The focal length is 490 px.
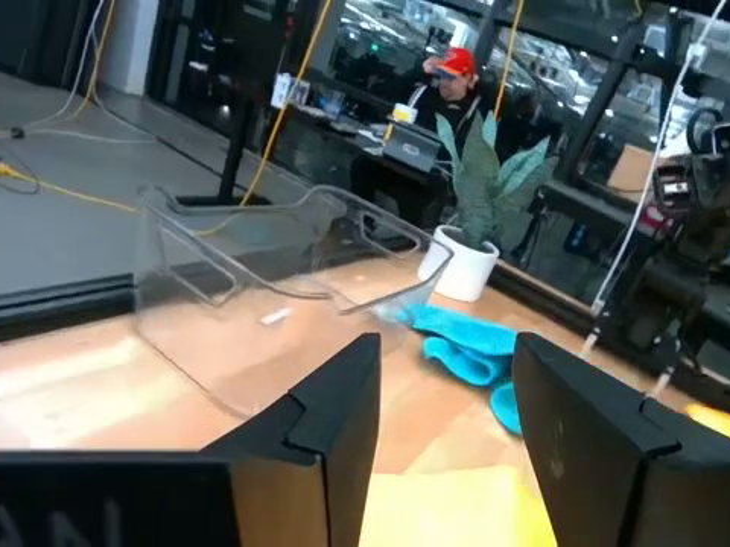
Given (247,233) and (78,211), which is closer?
(247,233)

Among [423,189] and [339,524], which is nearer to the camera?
[339,524]

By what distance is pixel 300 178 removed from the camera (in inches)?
151.11

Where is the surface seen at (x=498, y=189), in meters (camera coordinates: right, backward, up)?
(0.170, -0.617, 0.107)

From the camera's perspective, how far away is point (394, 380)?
1.451 ft

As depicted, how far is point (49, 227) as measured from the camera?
2.288 m

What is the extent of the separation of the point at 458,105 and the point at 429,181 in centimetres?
42.3

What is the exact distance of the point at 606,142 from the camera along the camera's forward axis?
53.14 inches

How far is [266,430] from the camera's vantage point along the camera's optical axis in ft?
0.217

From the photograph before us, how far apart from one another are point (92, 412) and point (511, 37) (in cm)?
321.6

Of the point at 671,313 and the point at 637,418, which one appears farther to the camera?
the point at 671,313

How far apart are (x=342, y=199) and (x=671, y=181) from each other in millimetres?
366

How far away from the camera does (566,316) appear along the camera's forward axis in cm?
73.5

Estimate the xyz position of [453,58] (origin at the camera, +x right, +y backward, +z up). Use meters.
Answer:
(0.391, -2.129, 0.940)

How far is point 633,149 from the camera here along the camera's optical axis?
1.443 metres

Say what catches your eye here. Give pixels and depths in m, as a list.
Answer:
- person (450, 84): 2.129 m

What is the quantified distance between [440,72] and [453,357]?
1.925m

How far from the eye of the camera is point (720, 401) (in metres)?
0.621
